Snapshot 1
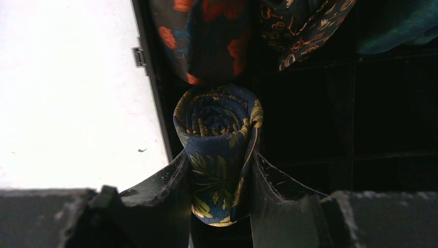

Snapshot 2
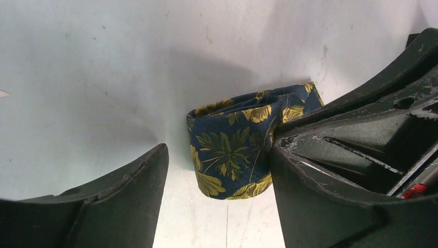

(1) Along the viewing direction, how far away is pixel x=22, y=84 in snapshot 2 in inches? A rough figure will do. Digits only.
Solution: 4
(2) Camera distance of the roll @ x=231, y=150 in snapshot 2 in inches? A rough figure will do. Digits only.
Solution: 5
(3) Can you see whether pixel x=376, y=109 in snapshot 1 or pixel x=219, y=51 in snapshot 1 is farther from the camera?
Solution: pixel x=376, y=109 in snapshot 1
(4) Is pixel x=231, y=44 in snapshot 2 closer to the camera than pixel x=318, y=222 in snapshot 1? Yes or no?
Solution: No.
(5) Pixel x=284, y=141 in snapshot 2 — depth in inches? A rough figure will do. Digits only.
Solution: 6
